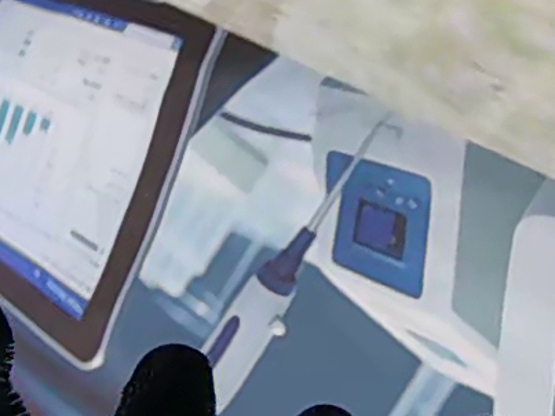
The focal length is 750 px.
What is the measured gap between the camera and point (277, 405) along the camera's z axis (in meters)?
0.616

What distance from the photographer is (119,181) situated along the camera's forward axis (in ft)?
2.524

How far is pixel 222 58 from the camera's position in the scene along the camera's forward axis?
76.5 centimetres

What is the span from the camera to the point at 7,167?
843 millimetres

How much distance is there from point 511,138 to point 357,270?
18.4cm

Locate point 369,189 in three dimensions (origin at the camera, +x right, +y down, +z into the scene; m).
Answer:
(0.079, -0.015, 0.649)

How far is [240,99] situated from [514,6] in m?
0.453

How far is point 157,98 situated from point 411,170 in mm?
289

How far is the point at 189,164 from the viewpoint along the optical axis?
74.0 cm

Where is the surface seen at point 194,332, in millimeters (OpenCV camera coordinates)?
(-75, 113, 675)

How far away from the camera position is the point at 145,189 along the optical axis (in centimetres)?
75.3

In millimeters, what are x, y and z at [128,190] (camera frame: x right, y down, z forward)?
(-149, -17, 760)

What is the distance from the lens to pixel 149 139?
771mm

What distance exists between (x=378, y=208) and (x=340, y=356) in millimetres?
128

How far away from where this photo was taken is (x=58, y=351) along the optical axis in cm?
73.2

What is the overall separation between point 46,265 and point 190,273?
17.6 cm

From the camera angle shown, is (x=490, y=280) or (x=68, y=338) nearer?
(x=490, y=280)

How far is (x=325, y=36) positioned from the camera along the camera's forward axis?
517 millimetres

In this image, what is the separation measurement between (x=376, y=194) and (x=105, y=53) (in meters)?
0.370
